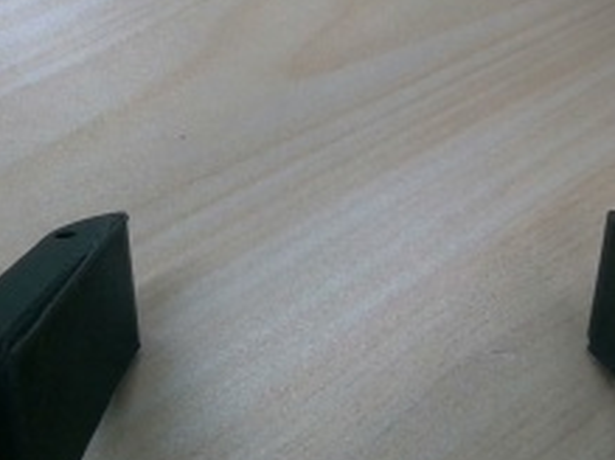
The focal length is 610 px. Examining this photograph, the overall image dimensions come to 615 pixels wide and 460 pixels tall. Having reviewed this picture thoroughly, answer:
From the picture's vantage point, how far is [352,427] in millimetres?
98

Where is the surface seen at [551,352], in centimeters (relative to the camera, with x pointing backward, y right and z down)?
(-10.3, 4.2, 2.1)

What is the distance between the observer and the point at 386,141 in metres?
0.123

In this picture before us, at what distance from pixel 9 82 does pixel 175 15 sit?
1.53 inches

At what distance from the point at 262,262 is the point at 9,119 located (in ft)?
0.205

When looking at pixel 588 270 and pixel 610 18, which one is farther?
pixel 610 18

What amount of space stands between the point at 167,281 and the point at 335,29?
69mm

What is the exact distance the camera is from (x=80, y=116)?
0.415 feet

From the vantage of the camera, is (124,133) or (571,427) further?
(124,133)

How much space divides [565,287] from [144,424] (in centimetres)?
7.6

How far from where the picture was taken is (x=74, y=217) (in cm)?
11.6

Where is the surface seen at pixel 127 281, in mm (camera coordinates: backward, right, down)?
(-88, -26, 7)

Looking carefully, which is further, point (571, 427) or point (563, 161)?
point (563, 161)

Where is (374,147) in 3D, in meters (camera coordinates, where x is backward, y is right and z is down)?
(-0.122, 0.014, -0.017)

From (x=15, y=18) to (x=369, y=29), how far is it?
81 mm

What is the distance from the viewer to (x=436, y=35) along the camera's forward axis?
136 mm

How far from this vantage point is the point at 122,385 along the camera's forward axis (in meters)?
0.102

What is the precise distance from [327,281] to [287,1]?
0.071m

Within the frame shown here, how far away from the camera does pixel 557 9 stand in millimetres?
140

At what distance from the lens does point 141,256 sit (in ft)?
0.368

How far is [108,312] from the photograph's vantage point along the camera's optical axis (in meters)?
0.082
